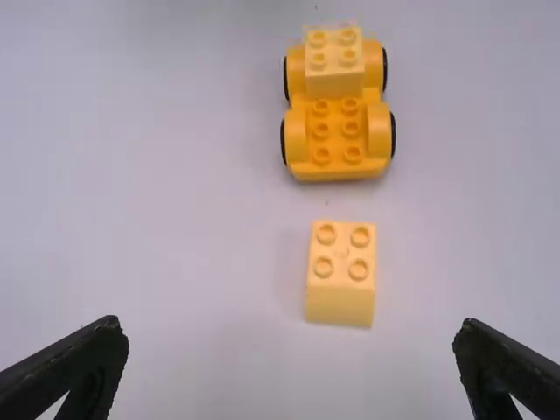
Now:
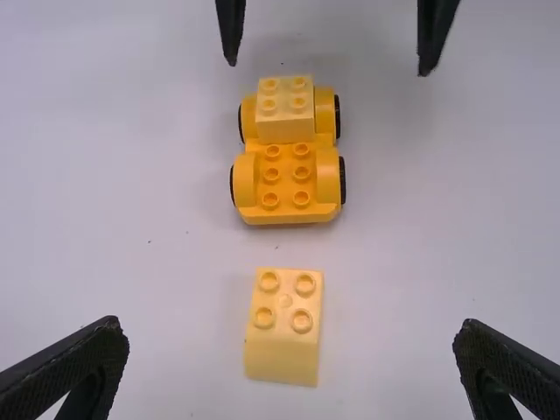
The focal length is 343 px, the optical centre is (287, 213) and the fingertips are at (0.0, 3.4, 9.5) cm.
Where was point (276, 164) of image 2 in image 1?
[326, 119]
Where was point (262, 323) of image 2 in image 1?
[321, 271]
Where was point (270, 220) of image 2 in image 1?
[321, 176]
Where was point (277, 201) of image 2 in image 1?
[329, 157]
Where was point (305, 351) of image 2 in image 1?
[363, 296]
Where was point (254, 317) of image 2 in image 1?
[315, 266]
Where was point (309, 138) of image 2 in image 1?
[358, 93]
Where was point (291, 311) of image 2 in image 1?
[349, 260]
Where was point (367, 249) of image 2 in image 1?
[416, 203]
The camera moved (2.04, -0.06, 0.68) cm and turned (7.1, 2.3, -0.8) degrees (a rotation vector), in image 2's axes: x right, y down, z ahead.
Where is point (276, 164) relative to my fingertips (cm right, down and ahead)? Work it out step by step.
Same point in image 1: (326, 119)
Lens distortion: small
With the camera's turn undone = (326, 119) rotated by (-7.1, -2.3, 0.8) degrees = (312, 164)
Disparity in x = 312 − 276 = 36 px
Pixels from centre = 312 − 287 = 25 px
Depth = (focal length × move right − pixels from centre × move ahead) / disparity = (343 × 2.04 − 25 × 0.68) / 36 = (699.72 − 17) / 36 = 682.72 / 36 = 19.0 cm
Right of the camera = (x − centre x) × depth / focal length = (276 − 287) × 19.0 / 343 = -0.6 cm
Down from the camera = (y − centre y) × depth / focal length = (164 − 213) × 19.0 / 343 = -2.7 cm
Offset = (right, down, depth) − fingertips = (-0.6, -2.7, 19.0) − (0.0, 3.4, 9.5) = (-0.6, -6.1, 9.5) cm
Would closing now pinch that exact spot? no
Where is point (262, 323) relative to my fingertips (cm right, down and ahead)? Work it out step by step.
Same point in image 1: (321, 271)
Lens distortion: small
With the camera's turn undone = (321, 271) rotated by (-7.1, -2.3, 0.8) degrees = (307, 316)
Disparity in x = 307 − 262 = 45 px
Pixels from centre = 307 − 287 = 20 px
Depth = (focal length × move right − pixels from centre × move ahead) / disparity = (343 × 2.04 − 20 × 0.68) / 45 = (699.72 − 13.6) / 45 = 686.12 / 45 = 15.2 cm
Right of the camera = (x − centre x) × depth / focal length = (262 − 287) × 15.2 / 343 = -1.1 cm
Down from the camera = (y − centre y) × depth / focal length = (323 − 213) × 15.2 / 343 = 4.9 cm
Offset = (right, down, depth) − fingertips = (-1.1, 4.9, 15.2) − (0.0, 3.4, 9.5) = (-1.1, 1.5, 5.7) cm
Would closing now pinch that exact spot? no
